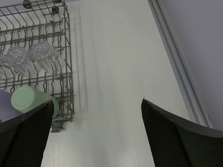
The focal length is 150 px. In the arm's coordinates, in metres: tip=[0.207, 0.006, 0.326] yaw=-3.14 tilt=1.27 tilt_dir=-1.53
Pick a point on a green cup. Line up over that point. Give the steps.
Green cup: at (29, 99)
Where the gripper would land: (109, 131)
Offset right in the picture ≈ -0.177 m
Offset up in the picture ≈ 0.058 m
Picture right, in the arm's axes = (cos(yaw), sin(yaw)) = (cos(-3.14), sin(-3.14)) = (-1.000, -0.002)
Picture up, in the arm's axes = (-sin(yaw), cos(yaw)) = (0.002, -1.000)
Move = offset right × picture right + offset up × picture up = -0.177 × (-1.000, -0.002) + 0.058 × (0.002, -1.000) = (0.177, -0.058) m
New position = tip + move = (0.207, 0.006) + (0.177, -0.058) = (0.384, -0.052) m
Length of the move = √(0.177² + (-0.058)²) = 0.186 m
Lined up before moving (within 0.02 m)? 0.186 ≥ 0.02, so no
